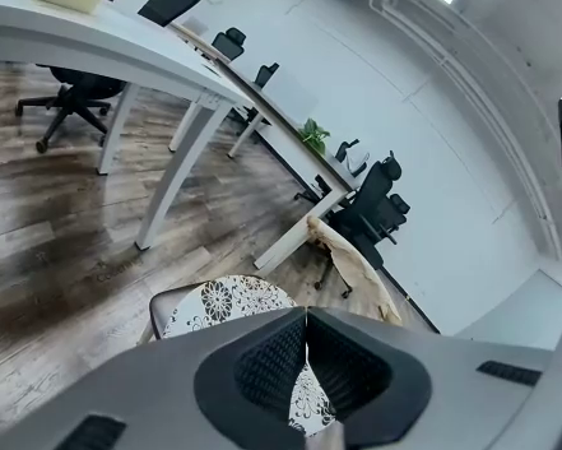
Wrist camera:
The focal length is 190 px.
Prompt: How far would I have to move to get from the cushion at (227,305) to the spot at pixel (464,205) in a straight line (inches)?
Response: Measured point to point, the cushion at (227,305) and the spot at pixel (464,205) are 133.9 inches apart.

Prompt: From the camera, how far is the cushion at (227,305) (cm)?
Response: Relative to the camera, the cushion at (227,305) sits at a depth of 42.9 centimetres.

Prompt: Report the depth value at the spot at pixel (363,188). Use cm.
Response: The z-distance from the camera to the spot at pixel (363,188) is 136.4 centimetres.

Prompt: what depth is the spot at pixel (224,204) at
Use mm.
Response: The distance from the camera to the spot at pixel (224,204) is 1421 millimetres.

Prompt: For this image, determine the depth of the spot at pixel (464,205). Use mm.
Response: The spot at pixel (464,205) is at a depth of 2171 millimetres.

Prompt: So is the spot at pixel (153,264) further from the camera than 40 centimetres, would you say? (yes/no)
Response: yes

